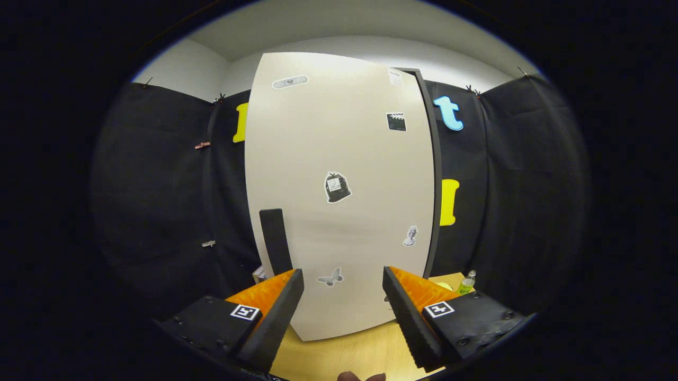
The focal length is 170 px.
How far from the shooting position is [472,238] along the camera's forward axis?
0.88 metres

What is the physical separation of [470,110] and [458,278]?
114.4 cm

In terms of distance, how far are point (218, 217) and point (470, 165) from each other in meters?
1.52

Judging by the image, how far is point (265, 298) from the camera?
0.09m

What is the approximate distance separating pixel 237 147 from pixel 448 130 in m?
1.20

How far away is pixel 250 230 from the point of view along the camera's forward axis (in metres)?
0.85

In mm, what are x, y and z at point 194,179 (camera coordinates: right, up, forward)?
(-884, 122, 745)

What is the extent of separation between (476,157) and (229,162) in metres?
1.45

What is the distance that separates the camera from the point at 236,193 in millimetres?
821

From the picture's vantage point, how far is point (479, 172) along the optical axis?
0.81m

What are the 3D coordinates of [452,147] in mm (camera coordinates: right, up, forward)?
(617, 323, 809)

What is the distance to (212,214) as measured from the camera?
2.657 feet

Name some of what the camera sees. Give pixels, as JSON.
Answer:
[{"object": "cabinet", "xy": [431, 174]}]

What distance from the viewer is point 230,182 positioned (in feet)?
2.67

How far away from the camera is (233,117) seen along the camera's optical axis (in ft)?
2.53
